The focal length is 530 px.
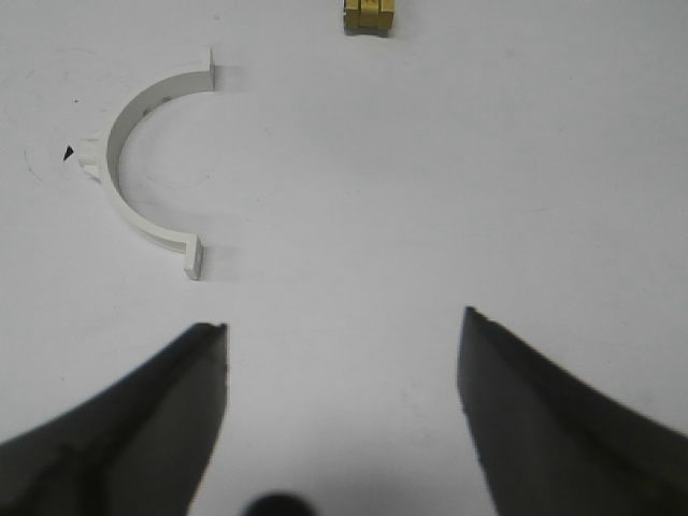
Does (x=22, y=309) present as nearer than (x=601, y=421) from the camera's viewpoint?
No

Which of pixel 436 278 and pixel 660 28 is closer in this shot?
pixel 436 278

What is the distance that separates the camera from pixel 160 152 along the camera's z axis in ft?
1.091

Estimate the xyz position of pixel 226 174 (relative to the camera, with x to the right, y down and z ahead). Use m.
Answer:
(-0.074, -0.037, 0.330)

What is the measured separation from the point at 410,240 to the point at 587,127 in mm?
155

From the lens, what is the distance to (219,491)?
0.266 metres

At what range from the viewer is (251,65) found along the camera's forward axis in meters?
0.362

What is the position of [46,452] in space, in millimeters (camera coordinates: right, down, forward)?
(-38, 28, 67)

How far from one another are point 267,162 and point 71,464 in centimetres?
28.1

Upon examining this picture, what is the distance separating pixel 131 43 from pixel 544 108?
28.7 centimetres

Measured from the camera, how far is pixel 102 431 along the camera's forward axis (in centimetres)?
7.3

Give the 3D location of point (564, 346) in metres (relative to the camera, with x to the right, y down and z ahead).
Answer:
(0.128, 0.065, 0.308)

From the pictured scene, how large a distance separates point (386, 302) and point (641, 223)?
0.575 ft

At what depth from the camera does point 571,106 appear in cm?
37.2

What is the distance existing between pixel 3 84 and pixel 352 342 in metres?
0.275

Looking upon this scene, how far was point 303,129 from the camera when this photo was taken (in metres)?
0.347

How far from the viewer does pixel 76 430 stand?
0.240 ft

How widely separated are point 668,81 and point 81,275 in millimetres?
417

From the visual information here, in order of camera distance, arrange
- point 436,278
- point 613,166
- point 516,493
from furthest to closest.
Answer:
point 613,166, point 436,278, point 516,493

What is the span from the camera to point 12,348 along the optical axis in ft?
0.921

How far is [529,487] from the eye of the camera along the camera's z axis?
0.283 feet

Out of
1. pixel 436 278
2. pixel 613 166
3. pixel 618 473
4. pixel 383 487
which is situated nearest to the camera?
pixel 618 473

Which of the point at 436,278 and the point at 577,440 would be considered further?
the point at 436,278
